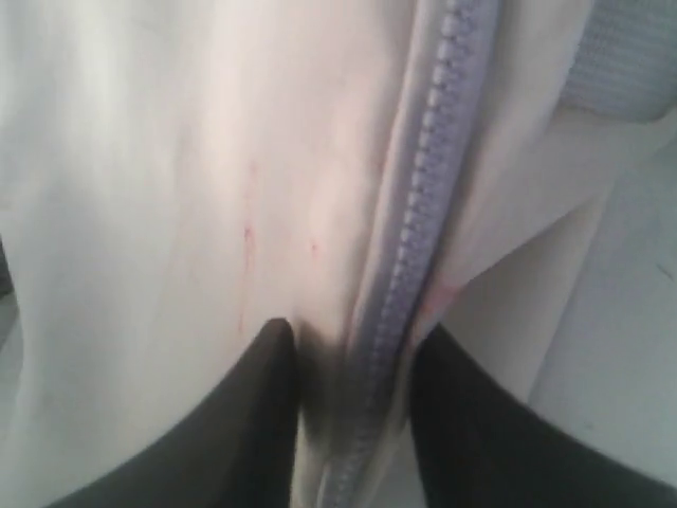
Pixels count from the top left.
Less than 0.05 m from the camera: is that where the spot at pixel [270, 383] is?

No

What's the range from the camera to the spot at pixel [496, 434]? Round it.

About 0.07 m

How far away from the viewer does the spot at pixel [592, 220] sit? Round it.

About 0.16 m

Which is closest to the camera between the spot at pixel [530, 453] and the spot at pixel [658, 252]?

The spot at pixel [530, 453]

Please report the distance between the lens and the spot at pixel [103, 492]. Round it.

About 0.06 m

What distance is the spot at pixel [425, 394] from the camera at? Round it.

About 0.10 m

